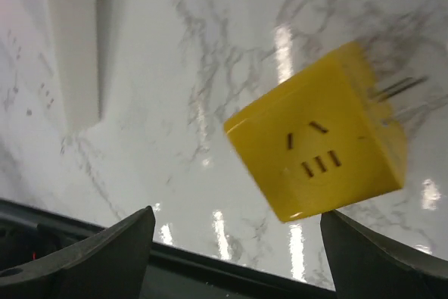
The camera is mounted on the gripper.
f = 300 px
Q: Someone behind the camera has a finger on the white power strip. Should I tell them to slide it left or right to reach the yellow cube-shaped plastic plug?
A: right
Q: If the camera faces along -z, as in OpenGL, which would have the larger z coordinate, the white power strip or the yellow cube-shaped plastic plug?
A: the yellow cube-shaped plastic plug
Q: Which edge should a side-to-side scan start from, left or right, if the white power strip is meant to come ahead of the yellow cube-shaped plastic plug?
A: left
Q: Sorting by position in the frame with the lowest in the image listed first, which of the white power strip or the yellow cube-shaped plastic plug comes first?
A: the yellow cube-shaped plastic plug
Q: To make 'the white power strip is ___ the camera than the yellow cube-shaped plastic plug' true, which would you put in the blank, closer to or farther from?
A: farther from
